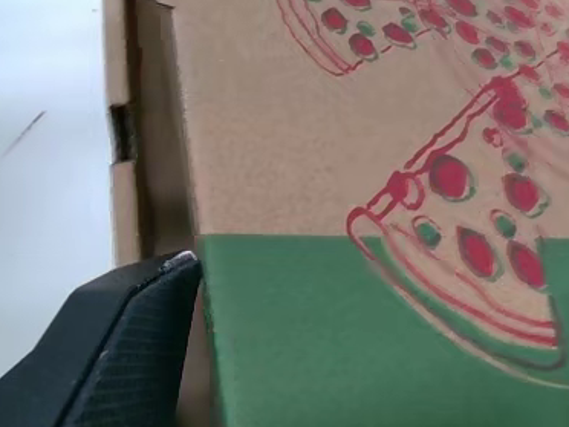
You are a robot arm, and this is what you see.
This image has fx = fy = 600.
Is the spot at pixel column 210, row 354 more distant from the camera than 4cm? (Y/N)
Y
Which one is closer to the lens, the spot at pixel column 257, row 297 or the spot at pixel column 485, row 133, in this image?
It's the spot at pixel column 257, row 297.
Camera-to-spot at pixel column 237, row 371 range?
Approximately 8.9cm.
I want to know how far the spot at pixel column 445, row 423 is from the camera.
Its depth is about 9.3cm.
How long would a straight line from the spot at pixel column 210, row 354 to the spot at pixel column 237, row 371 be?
It's about 0.6cm.
